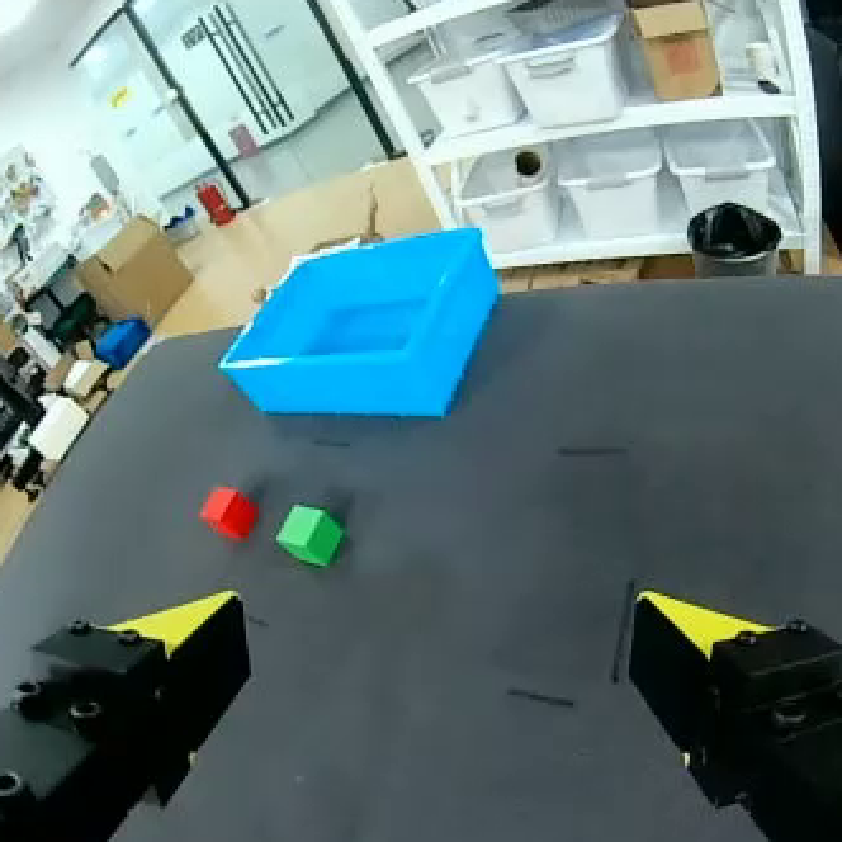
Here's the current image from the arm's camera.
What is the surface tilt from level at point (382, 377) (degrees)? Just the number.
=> 88
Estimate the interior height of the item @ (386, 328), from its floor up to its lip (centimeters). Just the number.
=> 6.9
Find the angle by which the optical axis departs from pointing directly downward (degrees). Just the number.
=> 49
